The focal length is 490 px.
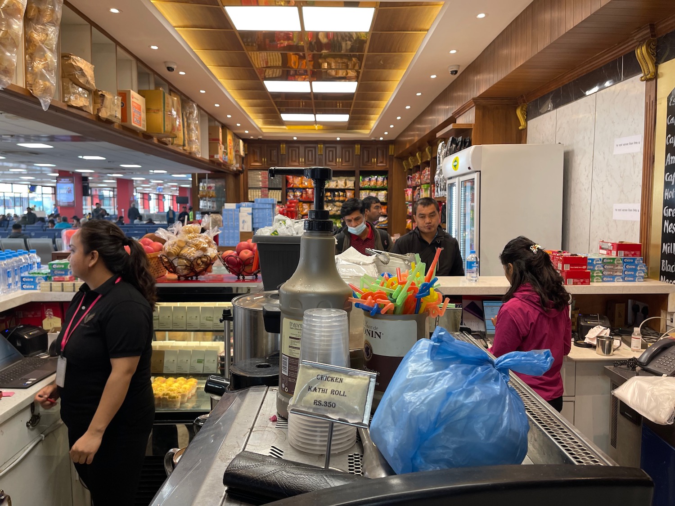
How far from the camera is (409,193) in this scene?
1062cm

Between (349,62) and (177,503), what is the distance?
6023 mm

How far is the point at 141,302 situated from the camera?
218 cm

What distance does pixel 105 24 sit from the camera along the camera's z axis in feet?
14.2

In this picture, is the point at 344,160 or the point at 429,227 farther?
the point at 344,160

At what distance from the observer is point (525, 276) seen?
8.18ft

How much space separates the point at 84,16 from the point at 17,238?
8.36 meters

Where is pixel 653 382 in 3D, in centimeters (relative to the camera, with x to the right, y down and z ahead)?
(152, 62, 233)

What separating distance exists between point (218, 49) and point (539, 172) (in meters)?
3.78

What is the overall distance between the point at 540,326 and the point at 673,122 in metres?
1.90

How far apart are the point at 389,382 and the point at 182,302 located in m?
2.55

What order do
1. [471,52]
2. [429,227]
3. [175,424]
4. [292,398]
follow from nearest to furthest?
[292,398] → [175,424] → [429,227] → [471,52]

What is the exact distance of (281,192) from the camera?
11680 millimetres

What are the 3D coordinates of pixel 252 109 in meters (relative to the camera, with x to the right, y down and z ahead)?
(-1.58, -2.66, 9.01)

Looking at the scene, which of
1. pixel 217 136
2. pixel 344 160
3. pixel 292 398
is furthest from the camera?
pixel 344 160

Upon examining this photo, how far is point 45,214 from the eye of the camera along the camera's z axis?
25969 mm

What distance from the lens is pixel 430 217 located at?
13.6ft

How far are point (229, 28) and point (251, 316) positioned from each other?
4350 mm

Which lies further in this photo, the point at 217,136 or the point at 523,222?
the point at 217,136

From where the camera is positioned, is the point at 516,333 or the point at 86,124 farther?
the point at 86,124

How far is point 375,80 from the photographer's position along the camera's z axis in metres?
6.84

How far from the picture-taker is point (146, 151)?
636cm

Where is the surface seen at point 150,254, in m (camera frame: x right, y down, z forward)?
(-1.18, 0.01, 3.08)
